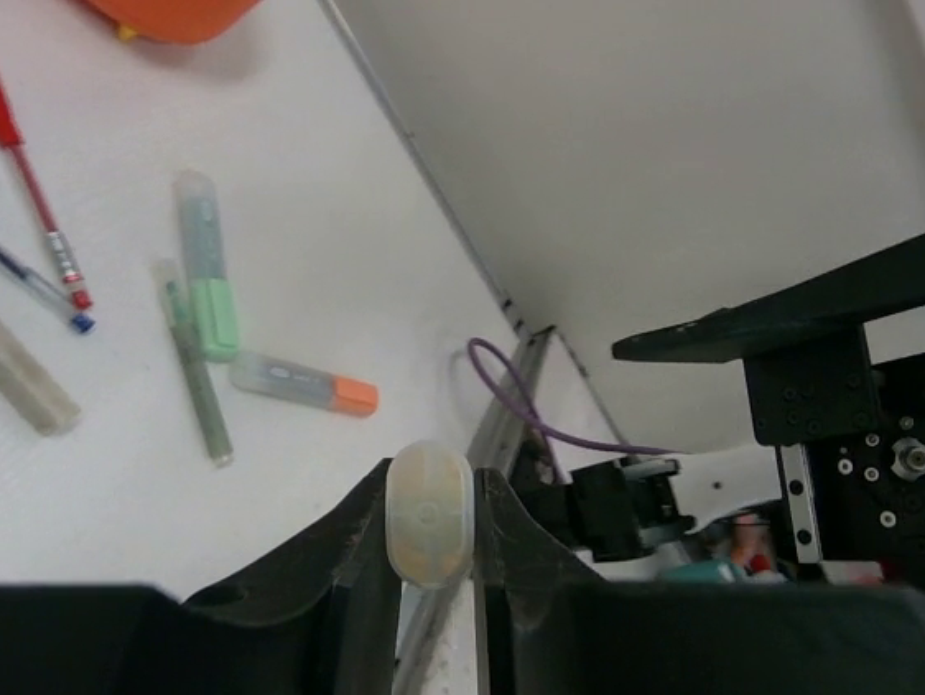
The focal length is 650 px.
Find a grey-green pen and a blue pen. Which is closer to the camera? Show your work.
Grey-green pen: at (191, 358), depth ≈ 35.2 cm
Blue pen: at (37, 285), depth ≈ 29.7 cm
Comparison: 29.7 < 35.2
Closer: blue pen
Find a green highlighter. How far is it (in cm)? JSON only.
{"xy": [195, 190], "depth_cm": 39.2}
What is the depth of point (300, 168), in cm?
49.4
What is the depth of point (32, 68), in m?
0.331
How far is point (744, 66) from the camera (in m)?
0.622
